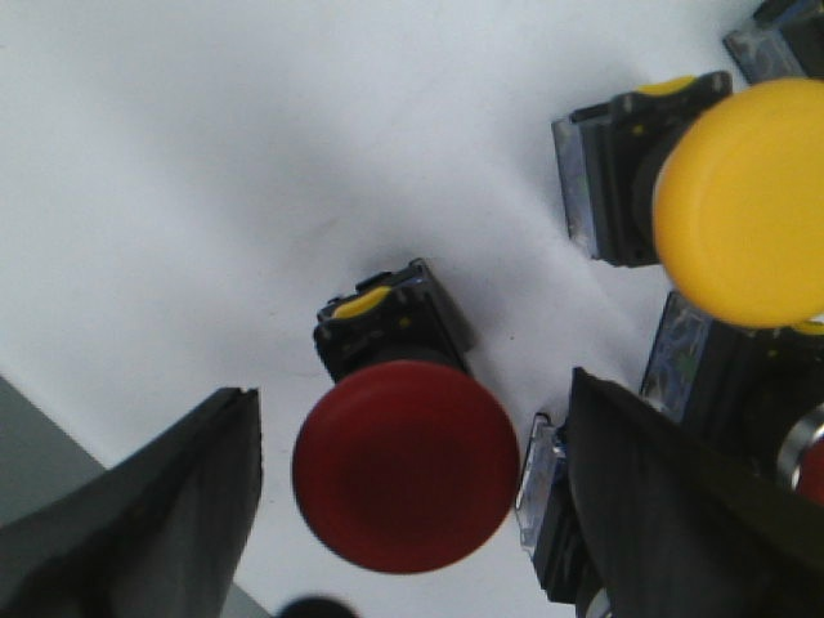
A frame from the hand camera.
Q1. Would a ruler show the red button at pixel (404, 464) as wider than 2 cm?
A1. Yes

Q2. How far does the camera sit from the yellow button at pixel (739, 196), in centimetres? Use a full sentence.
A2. In camera coordinates, the yellow button at pixel (739, 196) has a depth of 9.6 cm.

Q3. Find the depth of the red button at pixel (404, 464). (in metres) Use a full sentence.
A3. Looking through the camera, the red button at pixel (404, 464) is about 0.104 m away.

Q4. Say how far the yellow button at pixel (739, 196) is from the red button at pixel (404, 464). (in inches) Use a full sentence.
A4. The estimated distance from the red button at pixel (404, 464) to the yellow button at pixel (739, 196) is 2.6 in.

